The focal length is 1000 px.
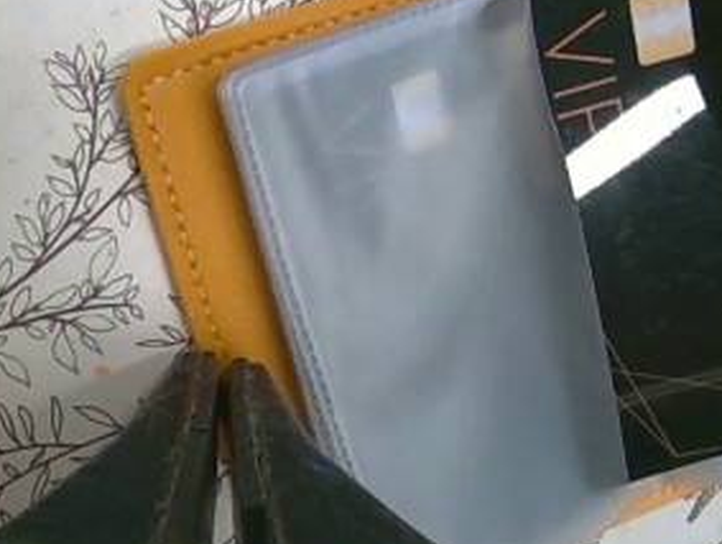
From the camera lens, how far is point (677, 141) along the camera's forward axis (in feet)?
0.533

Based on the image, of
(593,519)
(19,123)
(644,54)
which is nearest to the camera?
(19,123)

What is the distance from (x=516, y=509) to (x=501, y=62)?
7.4 cm

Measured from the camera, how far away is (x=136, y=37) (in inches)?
5.37

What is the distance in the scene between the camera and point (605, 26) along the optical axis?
0.155 metres

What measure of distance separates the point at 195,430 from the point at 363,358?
4.2 centimetres

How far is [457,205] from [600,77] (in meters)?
0.029

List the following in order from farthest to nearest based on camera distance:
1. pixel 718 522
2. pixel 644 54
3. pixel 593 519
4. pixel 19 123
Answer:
pixel 718 522 → pixel 593 519 → pixel 644 54 → pixel 19 123

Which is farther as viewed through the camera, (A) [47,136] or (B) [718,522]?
(B) [718,522]

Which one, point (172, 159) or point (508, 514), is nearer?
point (172, 159)

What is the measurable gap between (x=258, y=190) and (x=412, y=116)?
0.085 ft

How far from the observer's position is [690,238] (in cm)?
16.7

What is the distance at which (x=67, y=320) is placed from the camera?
140mm

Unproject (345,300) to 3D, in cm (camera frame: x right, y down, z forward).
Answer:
(-0.3, 0.4, 15.2)

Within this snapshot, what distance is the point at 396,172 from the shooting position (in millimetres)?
152

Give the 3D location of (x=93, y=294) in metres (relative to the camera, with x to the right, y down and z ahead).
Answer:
(-0.039, 0.003, 0.141)

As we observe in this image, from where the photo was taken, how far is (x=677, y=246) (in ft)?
0.548

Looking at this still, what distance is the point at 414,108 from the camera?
5.95 inches

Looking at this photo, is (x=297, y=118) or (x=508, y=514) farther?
(x=508, y=514)

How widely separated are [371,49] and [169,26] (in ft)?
0.097

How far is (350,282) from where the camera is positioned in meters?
0.152

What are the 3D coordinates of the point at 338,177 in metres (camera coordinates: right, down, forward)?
(-0.004, -0.014, 0.148)

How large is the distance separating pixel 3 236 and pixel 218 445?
42mm
